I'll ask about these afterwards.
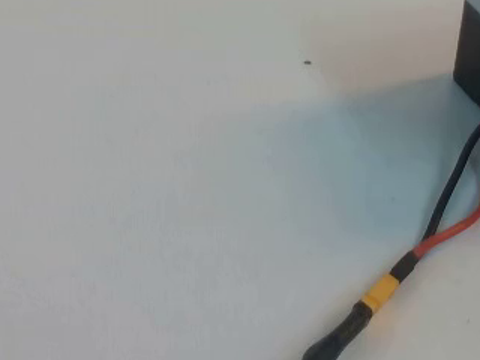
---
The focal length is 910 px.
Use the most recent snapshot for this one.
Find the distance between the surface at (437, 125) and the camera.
33.9 cm.

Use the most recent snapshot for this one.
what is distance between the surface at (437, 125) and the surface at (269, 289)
10.2 cm.

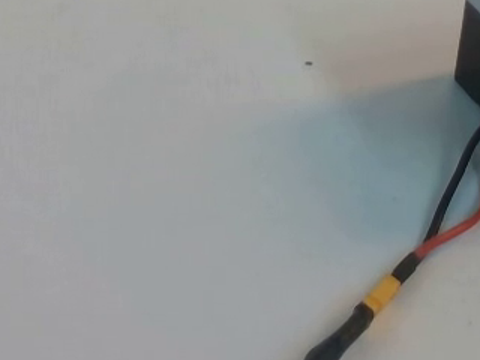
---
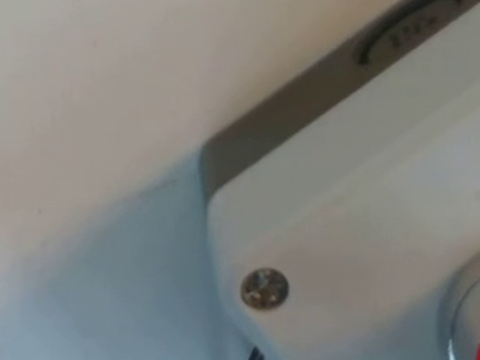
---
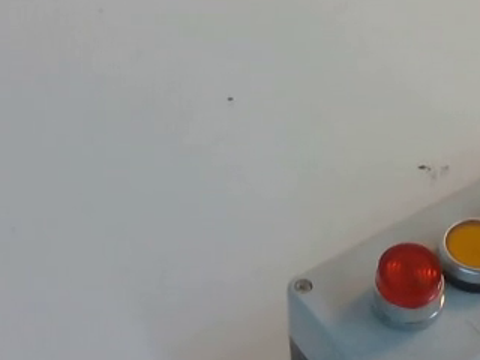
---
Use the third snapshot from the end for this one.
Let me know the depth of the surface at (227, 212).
31.0 cm.

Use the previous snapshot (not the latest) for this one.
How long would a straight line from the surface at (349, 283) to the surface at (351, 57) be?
6.6 cm.

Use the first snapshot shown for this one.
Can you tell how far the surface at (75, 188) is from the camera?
32.0 cm.

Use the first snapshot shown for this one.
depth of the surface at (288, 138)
33.6 cm.

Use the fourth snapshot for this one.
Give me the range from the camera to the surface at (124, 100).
55.6 cm.

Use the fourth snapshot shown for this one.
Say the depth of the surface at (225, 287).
45.0 cm.

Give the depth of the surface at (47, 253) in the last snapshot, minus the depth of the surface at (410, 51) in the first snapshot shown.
10.1 cm.

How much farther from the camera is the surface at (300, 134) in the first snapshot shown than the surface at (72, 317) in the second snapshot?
6.0 cm.

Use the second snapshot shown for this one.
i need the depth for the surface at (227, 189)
31.8 cm.

